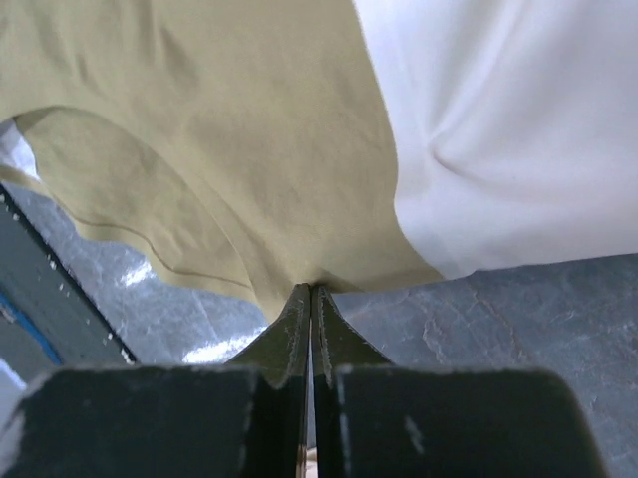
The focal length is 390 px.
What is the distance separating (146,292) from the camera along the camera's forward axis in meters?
0.21

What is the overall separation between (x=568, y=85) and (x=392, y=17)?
0.06m

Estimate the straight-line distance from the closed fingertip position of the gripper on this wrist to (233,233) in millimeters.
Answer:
46

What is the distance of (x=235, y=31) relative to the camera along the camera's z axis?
0.450 feet

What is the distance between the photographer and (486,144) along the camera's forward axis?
128mm

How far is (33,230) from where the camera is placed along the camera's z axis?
216mm

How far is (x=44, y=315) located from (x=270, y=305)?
17.0cm

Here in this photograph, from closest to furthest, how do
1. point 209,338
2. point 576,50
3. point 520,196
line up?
1. point 576,50
2. point 520,196
3. point 209,338

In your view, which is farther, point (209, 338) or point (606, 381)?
point (209, 338)

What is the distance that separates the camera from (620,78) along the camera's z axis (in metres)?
0.11

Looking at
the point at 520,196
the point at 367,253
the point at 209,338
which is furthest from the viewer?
the point at 209,338

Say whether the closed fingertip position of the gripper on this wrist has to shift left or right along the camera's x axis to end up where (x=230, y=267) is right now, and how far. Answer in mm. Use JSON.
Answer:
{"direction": "left", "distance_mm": 38}

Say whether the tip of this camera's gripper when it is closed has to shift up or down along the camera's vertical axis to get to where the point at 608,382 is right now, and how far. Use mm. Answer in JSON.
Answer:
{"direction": "down", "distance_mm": 38}

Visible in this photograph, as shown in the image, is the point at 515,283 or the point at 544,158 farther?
the point at 515,283

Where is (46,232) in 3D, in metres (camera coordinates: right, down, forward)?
(-0.150, -0.004, 0.214)

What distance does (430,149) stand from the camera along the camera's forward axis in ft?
0.44

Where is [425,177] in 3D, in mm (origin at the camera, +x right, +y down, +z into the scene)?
(39, -22, 139)

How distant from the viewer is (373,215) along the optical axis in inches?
5.81

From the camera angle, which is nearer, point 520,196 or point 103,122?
point 520,196

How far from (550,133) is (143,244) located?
0.578ft

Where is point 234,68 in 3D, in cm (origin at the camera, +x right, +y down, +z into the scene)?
(-3.0, -6.3, 14.3)

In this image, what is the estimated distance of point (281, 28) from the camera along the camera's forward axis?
0.13 m

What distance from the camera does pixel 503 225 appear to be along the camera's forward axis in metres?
0.13

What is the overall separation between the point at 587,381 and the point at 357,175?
130 millimetres

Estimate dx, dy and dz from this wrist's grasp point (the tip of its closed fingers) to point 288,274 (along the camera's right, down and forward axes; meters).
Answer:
(-0.010, -0.006, 0.017)

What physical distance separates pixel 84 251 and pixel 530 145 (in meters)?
0.22

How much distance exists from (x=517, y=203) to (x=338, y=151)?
0.07 metres
